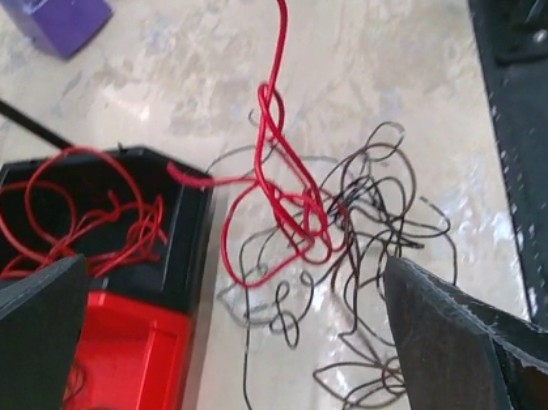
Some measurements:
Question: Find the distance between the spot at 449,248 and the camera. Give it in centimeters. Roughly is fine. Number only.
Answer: 37

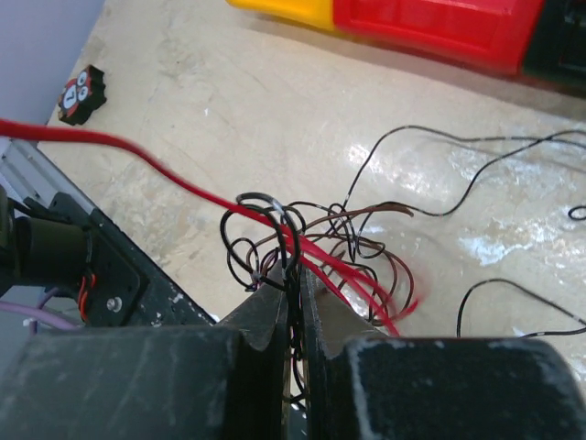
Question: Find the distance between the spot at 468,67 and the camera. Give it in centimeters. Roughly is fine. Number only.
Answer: 22

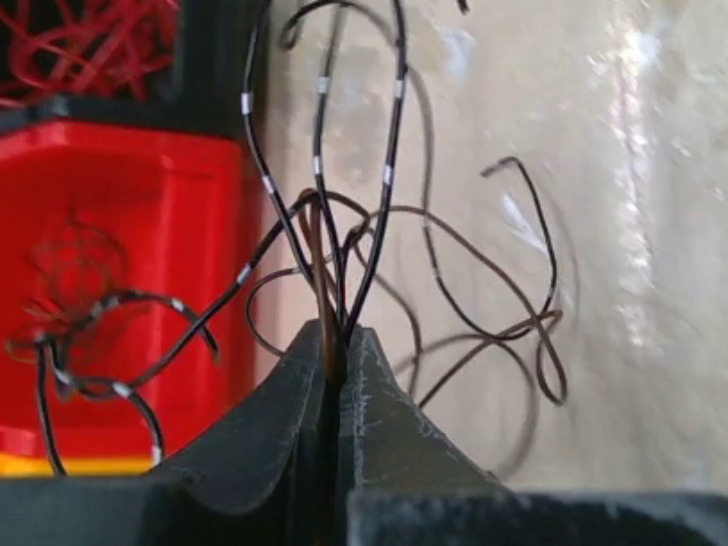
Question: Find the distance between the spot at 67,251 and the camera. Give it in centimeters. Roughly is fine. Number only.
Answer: 36

